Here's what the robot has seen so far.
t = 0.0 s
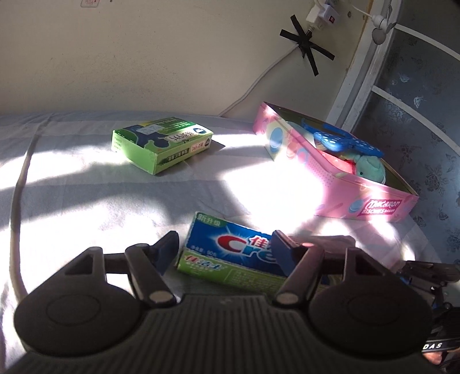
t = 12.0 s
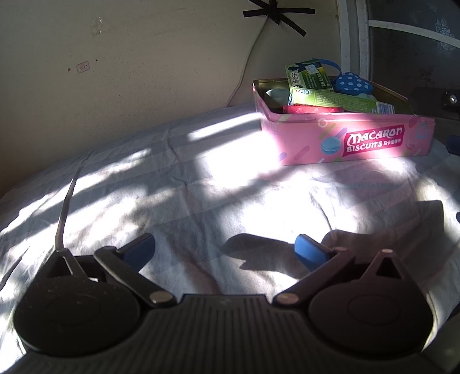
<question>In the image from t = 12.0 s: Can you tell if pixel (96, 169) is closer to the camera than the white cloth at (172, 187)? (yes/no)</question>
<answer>No.</answer>
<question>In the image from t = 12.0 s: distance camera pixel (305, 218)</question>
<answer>Depth: 20.2 cm.</answer>
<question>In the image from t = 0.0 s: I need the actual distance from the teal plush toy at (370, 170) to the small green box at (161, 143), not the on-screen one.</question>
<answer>Somewhere around 37.6 cm.</answer>
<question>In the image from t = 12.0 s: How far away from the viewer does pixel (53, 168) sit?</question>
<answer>Somewhere near 44.9 cm.</answer>
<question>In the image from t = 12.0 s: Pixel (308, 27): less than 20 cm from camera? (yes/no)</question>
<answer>No.</answer>
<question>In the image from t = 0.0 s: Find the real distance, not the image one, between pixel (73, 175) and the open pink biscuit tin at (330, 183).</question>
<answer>Best guess: 29.9 cm.</answer>
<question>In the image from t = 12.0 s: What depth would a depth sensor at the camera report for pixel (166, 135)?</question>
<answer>About 44.2 cm from the camera.</answer>
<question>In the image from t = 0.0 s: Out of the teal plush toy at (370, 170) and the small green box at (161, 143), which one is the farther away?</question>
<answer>The teal plush toy, it's more distant.</answer>
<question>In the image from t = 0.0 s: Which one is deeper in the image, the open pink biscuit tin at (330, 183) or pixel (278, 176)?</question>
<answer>Pixel (278, 176), by depth.</answer>
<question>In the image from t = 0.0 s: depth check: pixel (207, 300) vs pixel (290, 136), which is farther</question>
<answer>pixel (290, 136)</answer>
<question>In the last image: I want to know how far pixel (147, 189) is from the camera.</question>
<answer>It's 28.4 cm away.</answer>
